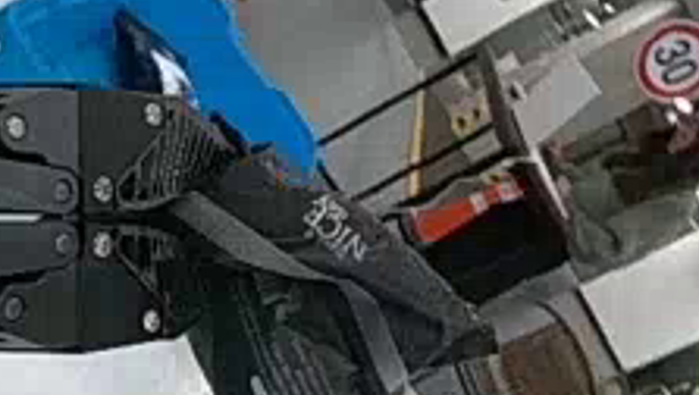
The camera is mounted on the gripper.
### How far is the point at (202, 39) from where the picture was taken, in meters? No need to be exact.
The depth of the point at (202, 39) is 0.7 meters.

### Given the point at (446, 249) and the point at (543, 120), return the one farther from the camera.
Comparing how far the point at (446, 249) and the point at (543, 120) are from the camera, the farther is the point at (446, 249).

### Which object, the point at (653, 45) or the point at (681, 183), has more distance to the camera?
Comparing the point at (681, 183) and the point at (653, 45), the more distant object is the point at (653, 45).

### Seen from the camera, which is farther off, the point at (659, 79) or the point at (487, 211)?
Of the point at (659, 79) and the point at (487, 211), the one farther from the camera is the point at (659, 79).

### The point at (659, 79) to the point at (202, 39), how far, in meters? No need to be exact.
The segment joining the point at (659, 79) and the point at (202, 39) has a length of 3.4 meters.

